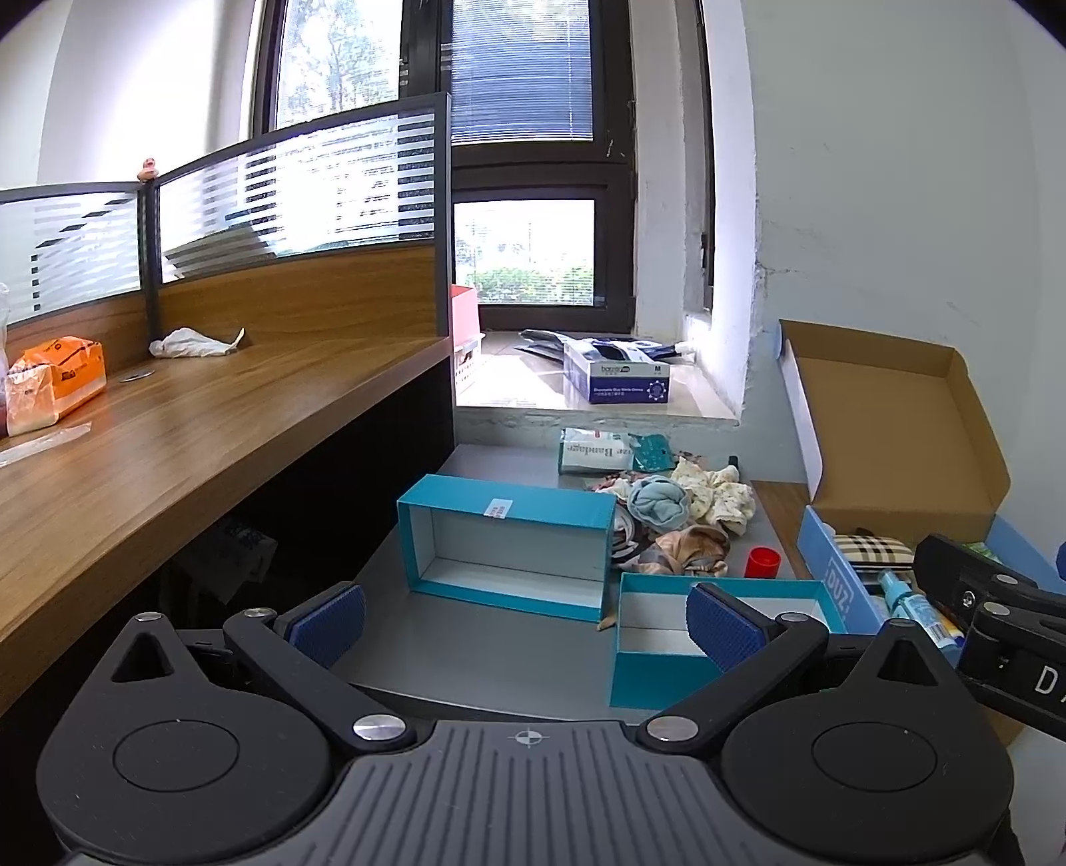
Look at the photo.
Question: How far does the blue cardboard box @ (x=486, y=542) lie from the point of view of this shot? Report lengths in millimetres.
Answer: 435 millimetres

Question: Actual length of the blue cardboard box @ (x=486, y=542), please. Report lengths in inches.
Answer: 6.9 inches

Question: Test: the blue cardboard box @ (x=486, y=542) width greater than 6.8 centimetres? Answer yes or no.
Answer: yes

